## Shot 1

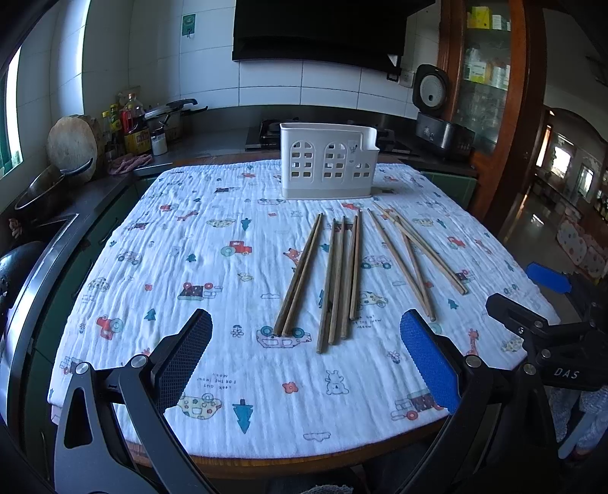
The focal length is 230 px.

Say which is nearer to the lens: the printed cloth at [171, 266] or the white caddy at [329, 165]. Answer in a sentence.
Of the printed cloth at [171, 266] and the white caddy at [329, 165], the shallower in depth is the printed cloth.
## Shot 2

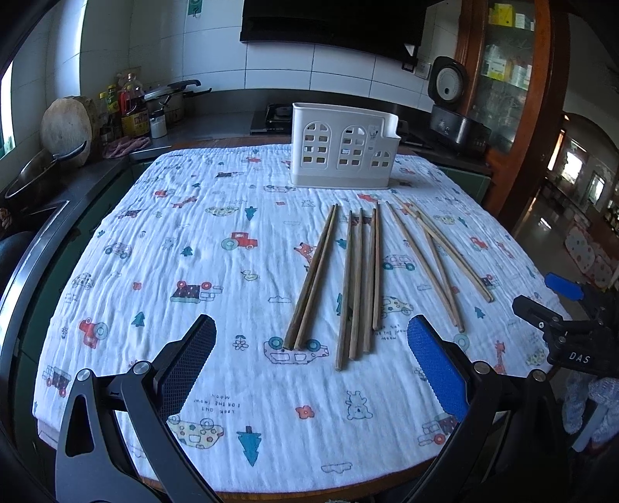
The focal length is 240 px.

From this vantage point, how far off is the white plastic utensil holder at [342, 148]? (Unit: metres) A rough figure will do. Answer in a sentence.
The camera sees the white plastic utensil holder at [342, 148] at a depth of 0.38 m.
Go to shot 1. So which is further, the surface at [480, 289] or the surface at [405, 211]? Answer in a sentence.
Seen from the camera, of the surface at [480, 289] and the surface at [405, 211] the further one is the surface at [405, 211].
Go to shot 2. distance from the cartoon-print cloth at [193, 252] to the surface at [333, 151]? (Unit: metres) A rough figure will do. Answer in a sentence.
The distance from the cartoon-print cloth at [193, 252] to the surface at [333, 151] is 0.27 m.
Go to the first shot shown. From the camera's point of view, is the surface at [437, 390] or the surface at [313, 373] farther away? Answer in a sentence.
Measured from the camera, the farther of the surface at [313, 373] and the surface at [437, 390] is the surface at [313, 373].
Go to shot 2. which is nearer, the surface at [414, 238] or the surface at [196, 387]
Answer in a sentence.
Depth-wise, of the surface at [414, 238] and the surface at [196, 387], the nearer is the surface at [196, 387].
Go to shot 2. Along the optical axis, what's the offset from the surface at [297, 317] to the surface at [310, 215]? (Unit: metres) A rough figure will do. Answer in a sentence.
Subtracting the depth of the surface at [297, 317] from that of the surface at [310, 215] gives 0.13 m.
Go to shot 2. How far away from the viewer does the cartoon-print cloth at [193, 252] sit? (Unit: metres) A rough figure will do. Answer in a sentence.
The camera is separated from the cartoon-print cloth at [193, 252] by 0.27 m.
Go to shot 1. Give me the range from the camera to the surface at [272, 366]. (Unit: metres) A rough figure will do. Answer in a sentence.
From the lens, the surface at [272, 366] is about 0.20 m away.
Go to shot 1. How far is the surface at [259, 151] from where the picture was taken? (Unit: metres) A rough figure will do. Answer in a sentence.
The distance from the camera to the surface at [259, 151] is 0.74 m.
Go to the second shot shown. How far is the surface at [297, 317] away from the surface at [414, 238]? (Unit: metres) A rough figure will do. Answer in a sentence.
Measured in 3D, the distance from the surface at [297, 317] to the surface at [414, 238] is 0.22 m.
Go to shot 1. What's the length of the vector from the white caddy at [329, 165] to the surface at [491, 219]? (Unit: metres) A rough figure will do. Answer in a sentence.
Going straight from the white caddy at [329, 165] to the surface at [491, 219] covers 1.14 m.
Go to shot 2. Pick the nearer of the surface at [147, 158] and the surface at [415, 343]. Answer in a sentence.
Looking at the surface at [147, 158] and the surface at [415, 343], what sits nearer the lens is the surface at [415, 343].
